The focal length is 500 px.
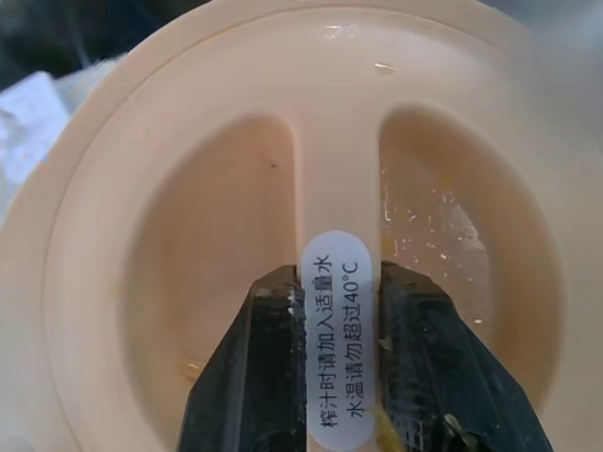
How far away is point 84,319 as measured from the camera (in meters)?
0.103

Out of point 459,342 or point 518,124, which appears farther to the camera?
point 518,124

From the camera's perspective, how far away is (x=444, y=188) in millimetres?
113

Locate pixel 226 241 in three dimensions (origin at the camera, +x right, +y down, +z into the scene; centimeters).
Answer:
(-1.7, 0.3, 11.3)

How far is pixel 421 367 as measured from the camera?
0.071 meters

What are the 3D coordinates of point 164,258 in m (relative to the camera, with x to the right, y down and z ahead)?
(-0.030, 0.007, 0.109)

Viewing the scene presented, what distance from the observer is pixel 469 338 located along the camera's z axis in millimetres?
73

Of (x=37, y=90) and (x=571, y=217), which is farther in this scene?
(x=37, y=90)

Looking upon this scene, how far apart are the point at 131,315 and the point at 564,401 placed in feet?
0.302

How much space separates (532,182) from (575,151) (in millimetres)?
11

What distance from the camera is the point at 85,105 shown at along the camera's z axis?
0.107m

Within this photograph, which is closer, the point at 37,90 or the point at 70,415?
the point at 70,415

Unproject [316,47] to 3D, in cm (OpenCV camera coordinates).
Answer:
(0.3, -3.8, 10.7)

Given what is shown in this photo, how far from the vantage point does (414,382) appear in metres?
0.072

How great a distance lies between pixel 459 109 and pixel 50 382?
10.4 centimetres

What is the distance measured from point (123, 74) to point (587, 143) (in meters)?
0.097

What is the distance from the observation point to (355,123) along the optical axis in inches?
4.04

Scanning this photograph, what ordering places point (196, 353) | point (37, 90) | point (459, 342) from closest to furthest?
1. point (459, 342)
2. point (196, 353)
3. point (37, 90)

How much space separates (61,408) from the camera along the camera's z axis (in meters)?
0.105

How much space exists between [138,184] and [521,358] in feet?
0.294

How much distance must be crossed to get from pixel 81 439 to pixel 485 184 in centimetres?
10.3

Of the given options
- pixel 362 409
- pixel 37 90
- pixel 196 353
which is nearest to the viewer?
pixel 362 409

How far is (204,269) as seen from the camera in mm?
115
